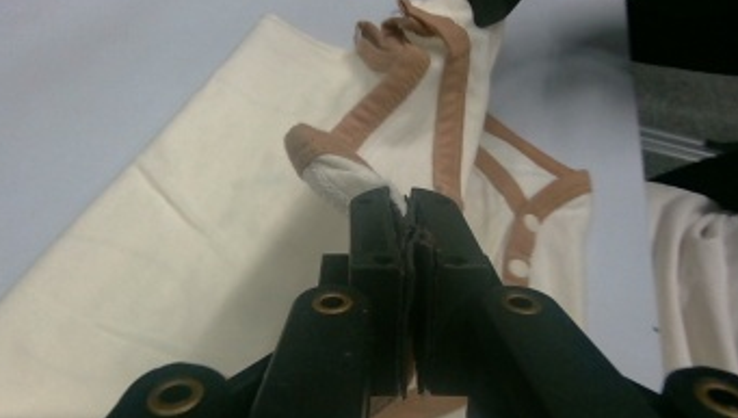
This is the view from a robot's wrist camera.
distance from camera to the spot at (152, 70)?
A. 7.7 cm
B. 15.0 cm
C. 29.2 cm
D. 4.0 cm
C
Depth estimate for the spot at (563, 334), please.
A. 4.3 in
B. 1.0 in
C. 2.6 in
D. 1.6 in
C
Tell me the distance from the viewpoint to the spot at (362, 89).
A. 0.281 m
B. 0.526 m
A
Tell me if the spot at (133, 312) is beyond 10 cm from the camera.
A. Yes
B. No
A
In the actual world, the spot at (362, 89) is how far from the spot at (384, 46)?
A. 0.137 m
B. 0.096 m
B
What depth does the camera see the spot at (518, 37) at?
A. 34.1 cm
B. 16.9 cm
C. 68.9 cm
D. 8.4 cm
A
